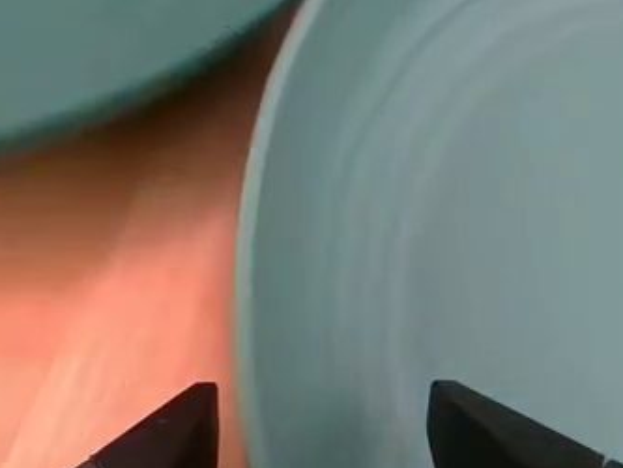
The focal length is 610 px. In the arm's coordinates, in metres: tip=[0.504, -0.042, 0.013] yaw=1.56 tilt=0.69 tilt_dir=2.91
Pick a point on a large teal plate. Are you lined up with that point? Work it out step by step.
Large teal plate: pixel (552, 203)
Spot straight below the gripper: (315, 421)
Gap right in the picture ≈ 0.058 m
Gap up in the picture ≈ 0.052 m
Picture right, in the arm's axes = (cos(yaw), sin(yaw)) = (cos(1.56), sin(1.56)) = (0.011, 1.000)
Picture up, in the arm's axes = (-sin(yaw), cos(yaw)) = (-1.000, 0.011)
Move = gap right · picture right + gap up · picture up = 0.058 · (0.011, 1.000) + 0.052 · (-1.000, 0.011) = (-0.051, 0.059) m
New position = tip + move = (0.504, -0.042) + (-0.051, 0.059) = (0.453, 0.017) m
Length of the move = √((-0.051)² + 0.059²) = 0.078 m
Lined up (within 0.02 m)? 0.078 ≥ 0.02, so no
